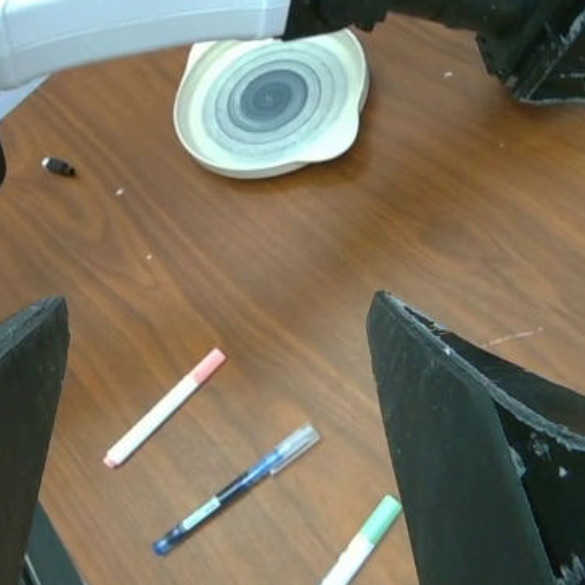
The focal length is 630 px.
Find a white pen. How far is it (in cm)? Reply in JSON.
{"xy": [121, 450], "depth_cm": 48.4}
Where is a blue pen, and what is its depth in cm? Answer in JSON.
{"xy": [302, 437], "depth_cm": 44.2}
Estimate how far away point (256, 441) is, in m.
0.458
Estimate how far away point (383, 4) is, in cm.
39.9
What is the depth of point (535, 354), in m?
0.418
